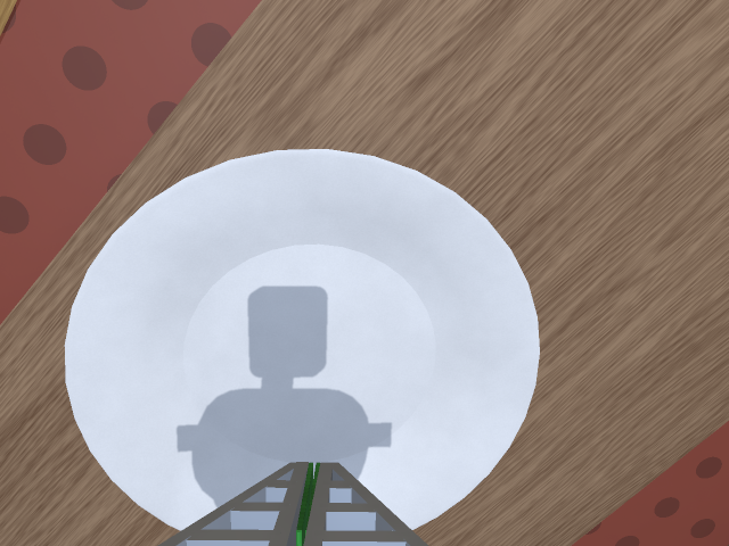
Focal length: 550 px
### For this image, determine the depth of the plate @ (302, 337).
288 millimeters.

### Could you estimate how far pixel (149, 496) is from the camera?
292 millimeters.

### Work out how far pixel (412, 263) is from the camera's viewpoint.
276 millimeters.

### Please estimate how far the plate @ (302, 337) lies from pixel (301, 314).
13 millimeters.

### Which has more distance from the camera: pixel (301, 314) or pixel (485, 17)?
Pixel (301, 314).

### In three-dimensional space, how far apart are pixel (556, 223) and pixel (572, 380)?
99 millimeters.

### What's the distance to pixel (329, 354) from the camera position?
294 millimeters.

